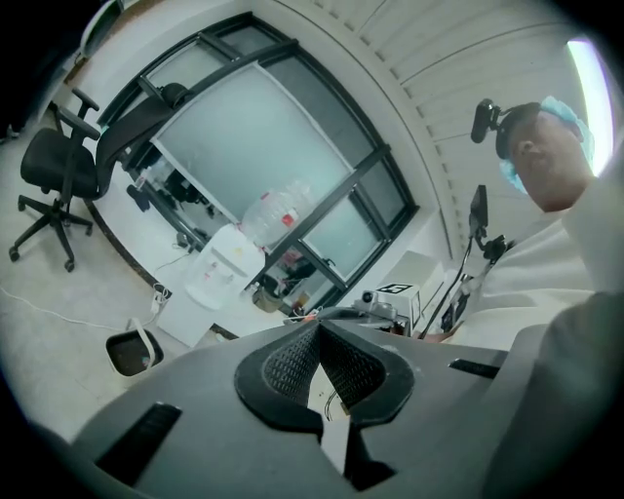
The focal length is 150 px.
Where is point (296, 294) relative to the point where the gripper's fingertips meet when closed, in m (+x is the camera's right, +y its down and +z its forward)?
(-0.212, 0.516, 1.628)

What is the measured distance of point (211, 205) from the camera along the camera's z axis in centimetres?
112.0

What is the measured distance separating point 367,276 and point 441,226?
1260 millimetres

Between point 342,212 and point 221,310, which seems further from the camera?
point 342,212

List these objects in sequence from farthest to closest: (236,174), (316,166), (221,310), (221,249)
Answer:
1. (316,166)
2. (236,174)
3. (221,310)
4. (221,249)

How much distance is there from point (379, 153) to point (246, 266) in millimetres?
1696

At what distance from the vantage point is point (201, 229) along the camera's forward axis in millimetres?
1146

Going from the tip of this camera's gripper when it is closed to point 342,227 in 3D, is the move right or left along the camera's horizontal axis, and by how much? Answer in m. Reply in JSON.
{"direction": "right", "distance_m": 0.298}

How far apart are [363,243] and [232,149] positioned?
63.80 inches

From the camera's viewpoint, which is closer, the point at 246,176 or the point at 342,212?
the point at 246,176

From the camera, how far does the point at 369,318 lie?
19.1 cm

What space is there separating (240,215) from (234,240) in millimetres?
624

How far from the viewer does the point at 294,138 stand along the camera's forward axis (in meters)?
1.167

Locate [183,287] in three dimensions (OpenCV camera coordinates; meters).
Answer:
(-0.701, 0.211, 0.632)

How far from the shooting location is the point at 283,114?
106.8cm

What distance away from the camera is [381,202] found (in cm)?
168.7

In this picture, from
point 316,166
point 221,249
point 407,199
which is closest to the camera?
point 221,249

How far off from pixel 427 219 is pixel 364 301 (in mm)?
1867

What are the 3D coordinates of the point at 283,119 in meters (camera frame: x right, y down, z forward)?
(-0.278, -1.180, 1.082)

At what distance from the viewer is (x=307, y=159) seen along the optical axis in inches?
49.42

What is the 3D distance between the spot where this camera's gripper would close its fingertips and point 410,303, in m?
0.156

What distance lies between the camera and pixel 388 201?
67.79 inches

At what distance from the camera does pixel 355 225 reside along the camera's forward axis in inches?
61.94

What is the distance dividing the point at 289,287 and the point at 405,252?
4.446ft

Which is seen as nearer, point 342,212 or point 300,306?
point 342,212

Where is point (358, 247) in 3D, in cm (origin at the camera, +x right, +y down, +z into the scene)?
(51.2, -1.2, 165.2)

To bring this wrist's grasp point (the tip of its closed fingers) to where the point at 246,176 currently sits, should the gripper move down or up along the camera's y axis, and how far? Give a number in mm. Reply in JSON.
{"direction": "up", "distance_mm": 668}
